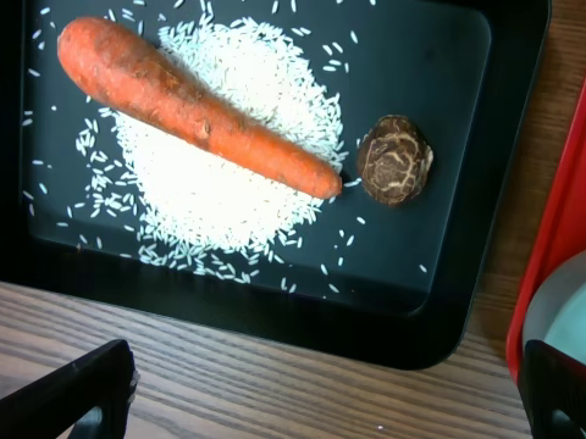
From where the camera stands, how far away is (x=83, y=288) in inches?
8.48

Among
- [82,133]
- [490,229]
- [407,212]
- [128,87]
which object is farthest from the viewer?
[82,133]

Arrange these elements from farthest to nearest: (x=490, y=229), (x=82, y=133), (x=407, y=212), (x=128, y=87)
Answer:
1. (x=82, y=133)
2. (x=407, y=212)
3. (x=128, y=87)
4. (x=490, y=229)

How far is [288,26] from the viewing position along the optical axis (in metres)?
0.20

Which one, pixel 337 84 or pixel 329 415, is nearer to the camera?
pixel 337 84

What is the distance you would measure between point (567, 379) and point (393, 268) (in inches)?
5.69

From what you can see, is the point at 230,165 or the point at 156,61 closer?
the point at 156,61

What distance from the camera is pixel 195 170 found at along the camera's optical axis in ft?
0.74

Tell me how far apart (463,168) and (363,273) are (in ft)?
0.26

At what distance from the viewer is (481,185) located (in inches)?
7.02

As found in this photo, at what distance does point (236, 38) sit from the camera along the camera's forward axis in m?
0.21

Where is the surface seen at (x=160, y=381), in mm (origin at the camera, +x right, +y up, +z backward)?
(-84, -103, -259)

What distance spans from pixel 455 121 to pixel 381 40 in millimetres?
55

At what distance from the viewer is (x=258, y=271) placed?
23.0cm

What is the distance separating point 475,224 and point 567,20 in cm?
11.1

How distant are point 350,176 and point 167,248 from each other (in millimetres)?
114

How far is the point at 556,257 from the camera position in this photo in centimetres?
19.8

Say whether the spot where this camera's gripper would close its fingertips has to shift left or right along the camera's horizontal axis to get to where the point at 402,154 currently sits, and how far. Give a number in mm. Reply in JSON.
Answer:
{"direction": "right", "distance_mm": 42}

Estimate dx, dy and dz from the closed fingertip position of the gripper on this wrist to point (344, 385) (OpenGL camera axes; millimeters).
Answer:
(24, -67, -142)

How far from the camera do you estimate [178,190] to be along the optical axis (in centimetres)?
22.9

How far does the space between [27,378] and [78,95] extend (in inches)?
7.46

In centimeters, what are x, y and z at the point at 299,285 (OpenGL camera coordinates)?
(0.4, -3.8, -22.7)

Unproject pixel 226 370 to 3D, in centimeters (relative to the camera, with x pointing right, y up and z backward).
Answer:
(-4.1, -9.3, -24.9)

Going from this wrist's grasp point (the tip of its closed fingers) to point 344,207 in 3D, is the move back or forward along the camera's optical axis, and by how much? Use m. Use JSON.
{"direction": "forward", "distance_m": 0.119}

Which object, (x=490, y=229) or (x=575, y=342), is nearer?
(x=490, y=229)

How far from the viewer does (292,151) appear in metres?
0.19

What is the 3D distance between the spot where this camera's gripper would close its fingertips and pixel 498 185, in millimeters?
116
